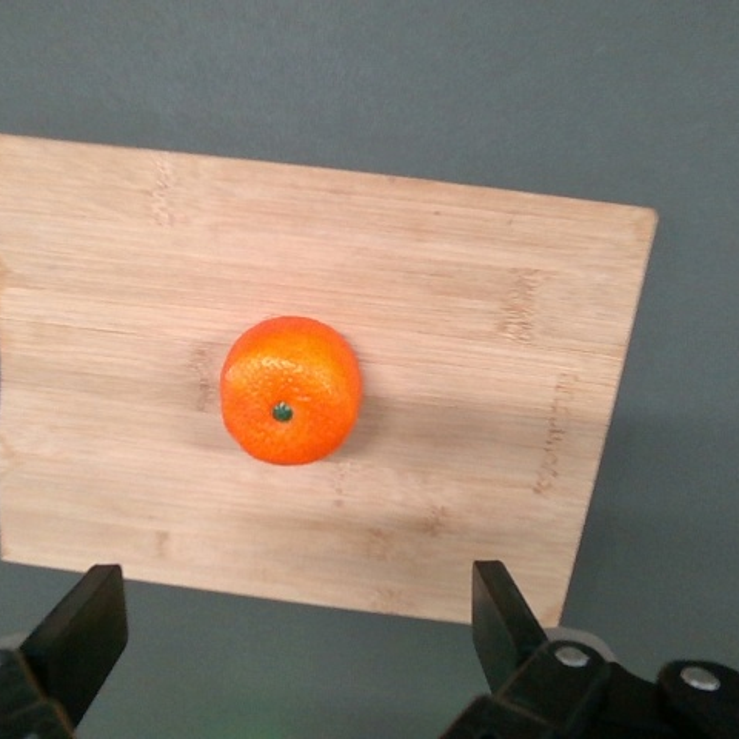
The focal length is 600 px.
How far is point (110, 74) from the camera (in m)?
0.293
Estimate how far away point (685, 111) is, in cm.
28.4
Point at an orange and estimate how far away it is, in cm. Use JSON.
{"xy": [291, 376], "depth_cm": 25.8}
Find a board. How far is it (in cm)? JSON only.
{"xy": [482, 304], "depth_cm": 29.7}
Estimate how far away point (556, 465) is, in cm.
31.7
